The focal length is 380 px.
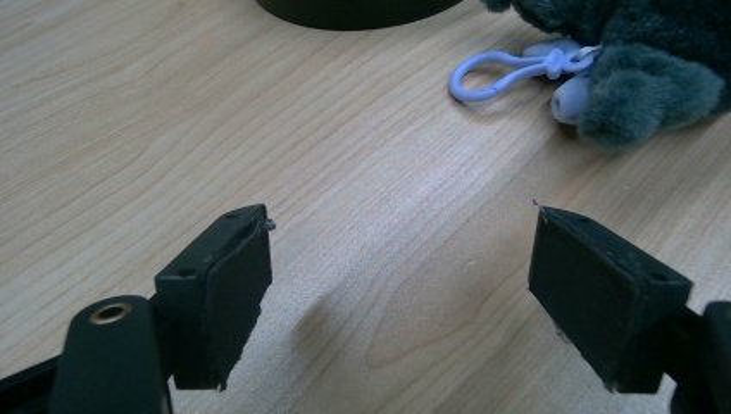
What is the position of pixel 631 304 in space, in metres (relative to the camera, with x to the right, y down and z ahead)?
(0.045, 0.016, 0.062)

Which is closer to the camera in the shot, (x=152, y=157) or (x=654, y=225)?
(x=654, y=225)

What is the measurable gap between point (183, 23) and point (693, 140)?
244 mm

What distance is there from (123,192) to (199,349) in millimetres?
109

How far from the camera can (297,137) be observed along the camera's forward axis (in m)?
0.155

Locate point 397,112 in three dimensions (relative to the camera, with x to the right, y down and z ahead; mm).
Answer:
(13, -39, 156)

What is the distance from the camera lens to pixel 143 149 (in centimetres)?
16.0

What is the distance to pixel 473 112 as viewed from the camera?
0.152 meters

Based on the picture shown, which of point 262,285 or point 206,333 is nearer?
point 206,333

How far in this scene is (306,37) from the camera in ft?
0.621

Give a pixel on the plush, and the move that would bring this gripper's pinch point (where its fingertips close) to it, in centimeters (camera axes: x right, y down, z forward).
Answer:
(640, 59), offset (7.2, -5.1, -0.3)

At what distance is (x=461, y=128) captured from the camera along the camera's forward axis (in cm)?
14.8

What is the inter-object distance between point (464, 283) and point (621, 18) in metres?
0.100

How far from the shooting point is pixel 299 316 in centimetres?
11.6

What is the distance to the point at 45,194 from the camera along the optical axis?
0.499 ft

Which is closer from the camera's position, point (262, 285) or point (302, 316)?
point (262, 285)

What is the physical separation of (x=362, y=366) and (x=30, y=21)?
27.8 centimetres

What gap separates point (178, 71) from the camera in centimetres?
18.5
